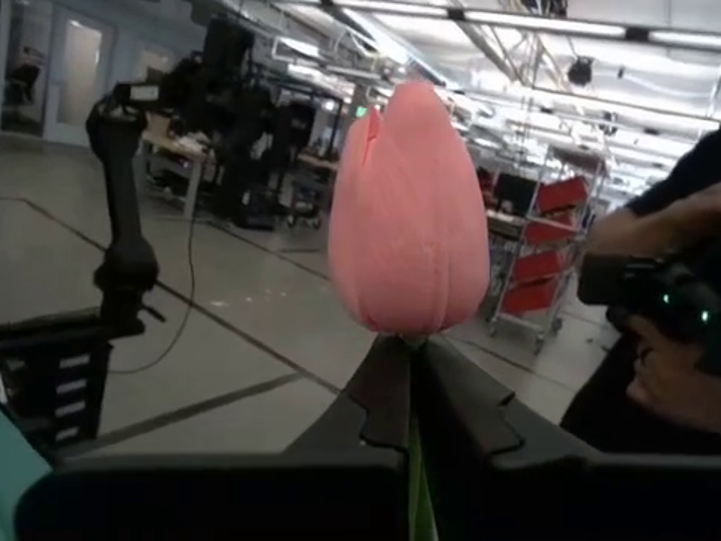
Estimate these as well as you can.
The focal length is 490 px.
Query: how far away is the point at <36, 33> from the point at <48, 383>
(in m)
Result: roughly 6.13 metres
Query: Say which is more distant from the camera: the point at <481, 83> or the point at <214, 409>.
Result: the point at <481, 83>
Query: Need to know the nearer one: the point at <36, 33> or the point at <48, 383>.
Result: the point at <48, 383>
